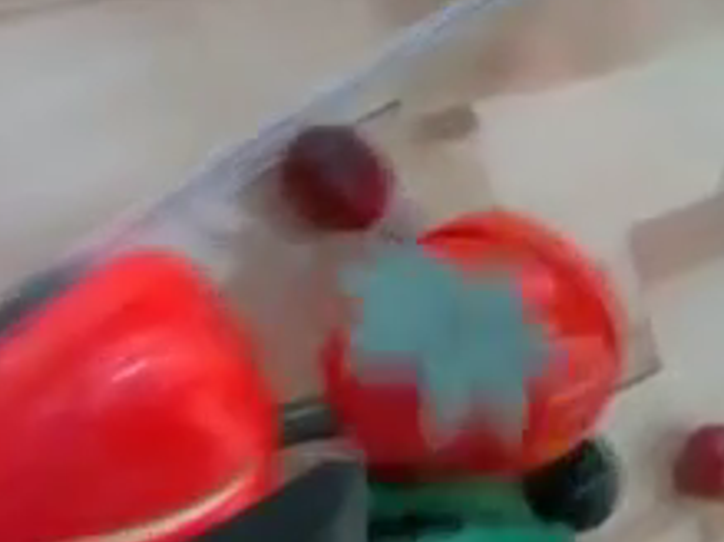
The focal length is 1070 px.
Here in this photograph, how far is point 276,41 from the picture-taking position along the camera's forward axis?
0.247m

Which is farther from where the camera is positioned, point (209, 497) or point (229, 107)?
point (229, 107)

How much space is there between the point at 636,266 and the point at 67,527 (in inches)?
7.31

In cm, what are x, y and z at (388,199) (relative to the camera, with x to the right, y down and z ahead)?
(0.7, -1.5, 23.5)

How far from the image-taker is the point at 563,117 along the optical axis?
292 millimetres

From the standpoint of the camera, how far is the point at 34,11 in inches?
8.62

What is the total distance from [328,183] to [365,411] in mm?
59

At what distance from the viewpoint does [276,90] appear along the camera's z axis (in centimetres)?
24.6

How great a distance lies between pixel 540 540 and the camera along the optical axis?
19.4 cm

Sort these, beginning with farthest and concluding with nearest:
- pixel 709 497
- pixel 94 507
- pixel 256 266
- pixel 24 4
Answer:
pixel 709 497, pixel 256 266, pixel 24 4, pixel 94 507

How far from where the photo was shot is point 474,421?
19.5 cm

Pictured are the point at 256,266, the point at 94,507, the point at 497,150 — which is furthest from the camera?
the point at 497,150

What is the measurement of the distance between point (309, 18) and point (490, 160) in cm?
5.9

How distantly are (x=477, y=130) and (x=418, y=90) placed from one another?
0.020 m

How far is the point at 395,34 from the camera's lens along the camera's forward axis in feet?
0.867

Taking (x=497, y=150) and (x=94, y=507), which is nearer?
(x=94, y=507)

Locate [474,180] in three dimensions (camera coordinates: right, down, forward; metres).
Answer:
(0.029, -0.023, 0.274)

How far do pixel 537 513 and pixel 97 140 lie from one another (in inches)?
4.50

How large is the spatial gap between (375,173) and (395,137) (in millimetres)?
31

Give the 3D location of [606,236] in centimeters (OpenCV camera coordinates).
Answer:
(7.0, -1.0, 29.7)

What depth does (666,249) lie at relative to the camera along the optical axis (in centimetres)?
31.0

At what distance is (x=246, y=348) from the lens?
0.593ft

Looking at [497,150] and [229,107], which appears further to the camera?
[497,150]
